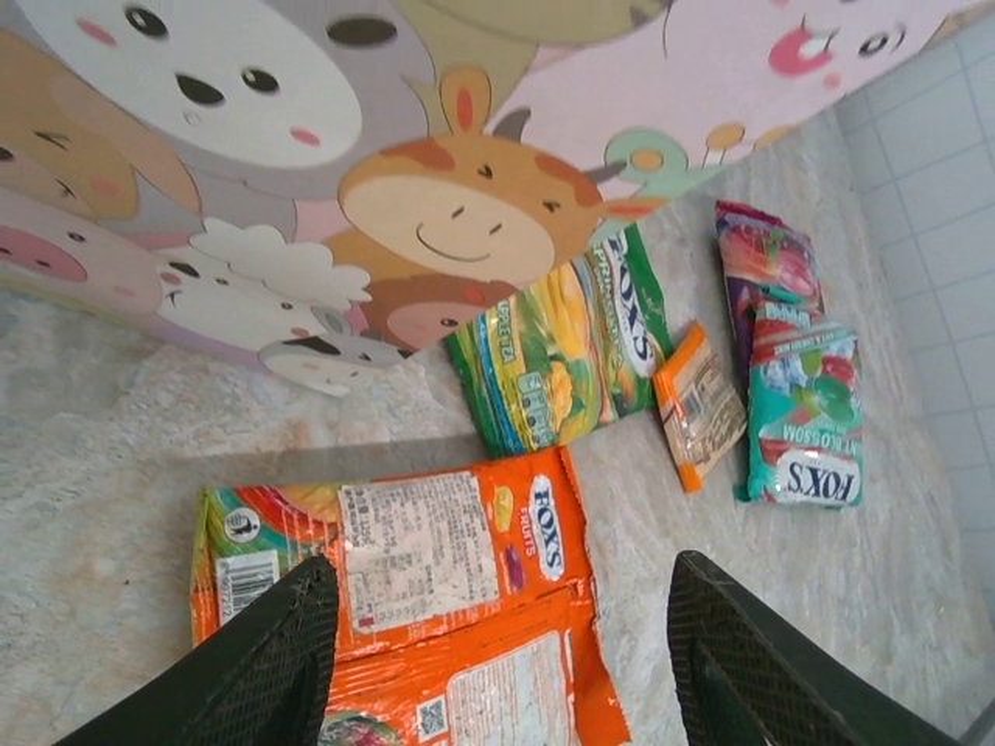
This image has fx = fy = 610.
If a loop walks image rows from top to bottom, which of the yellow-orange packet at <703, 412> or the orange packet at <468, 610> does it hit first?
The yellow-orange packet.
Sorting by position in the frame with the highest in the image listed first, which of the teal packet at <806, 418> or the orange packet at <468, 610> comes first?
The teal packet.
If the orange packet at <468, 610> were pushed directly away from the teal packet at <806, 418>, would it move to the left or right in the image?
Left.
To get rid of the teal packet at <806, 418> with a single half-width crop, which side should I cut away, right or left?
Right.
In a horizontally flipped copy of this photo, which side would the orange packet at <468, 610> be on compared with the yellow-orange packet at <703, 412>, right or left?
Right.
